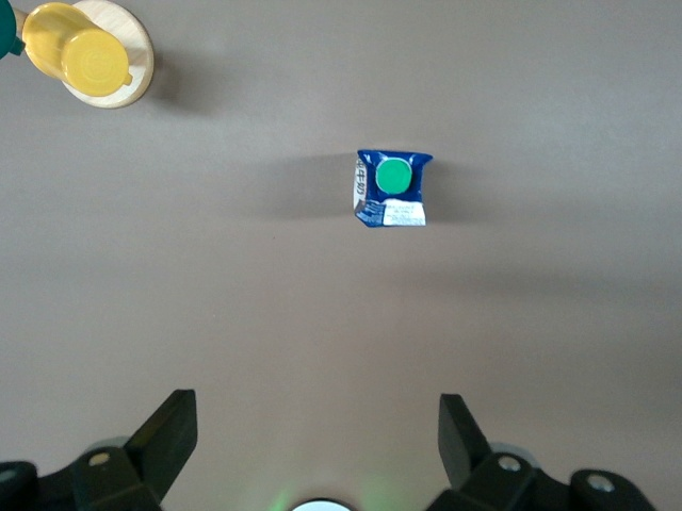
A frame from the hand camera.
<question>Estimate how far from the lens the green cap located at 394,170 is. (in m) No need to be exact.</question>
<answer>Somewhere near 0.38 m.</answer>
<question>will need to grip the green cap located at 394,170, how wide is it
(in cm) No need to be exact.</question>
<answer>That'd be about 3 cm.</answer>
